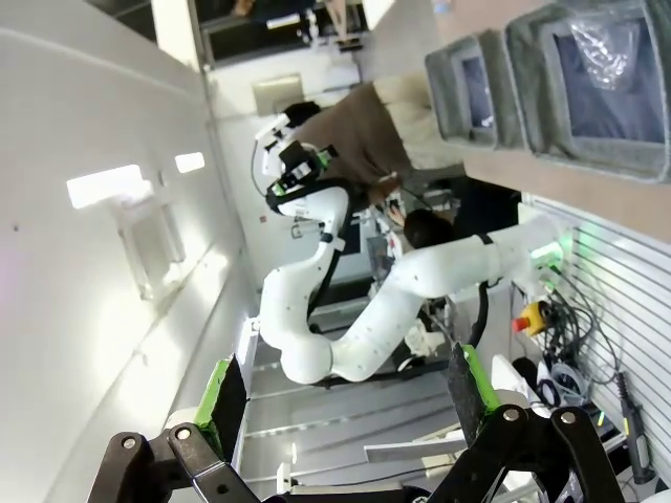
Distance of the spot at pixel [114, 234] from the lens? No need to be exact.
94 in.
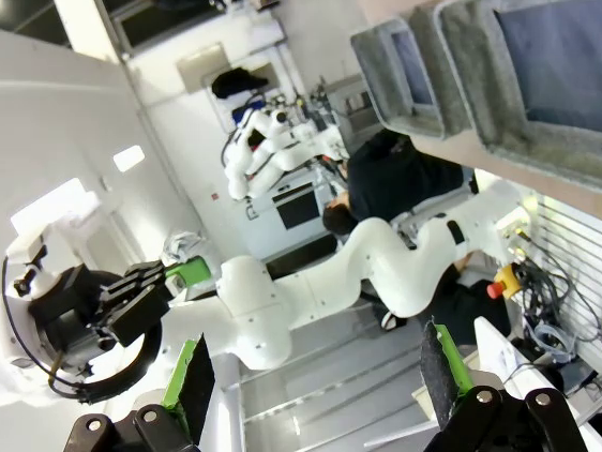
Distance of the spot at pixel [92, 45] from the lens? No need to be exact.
197 in.
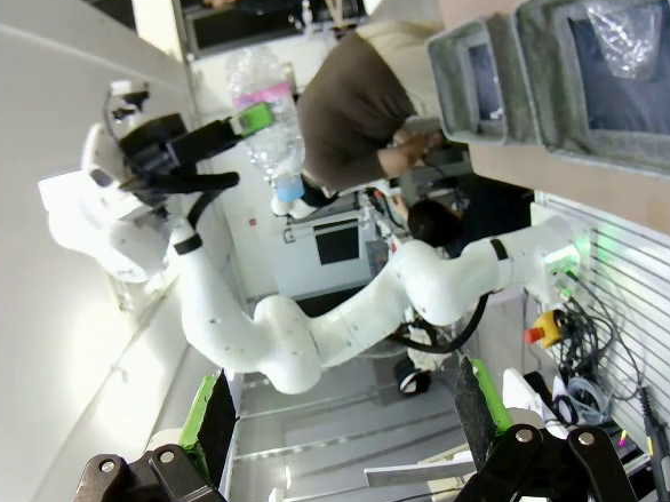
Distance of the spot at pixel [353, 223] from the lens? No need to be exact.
121 in.
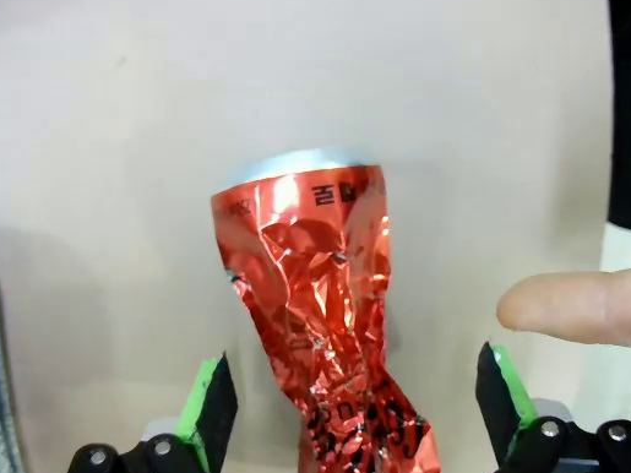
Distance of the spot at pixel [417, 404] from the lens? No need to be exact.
6 in.
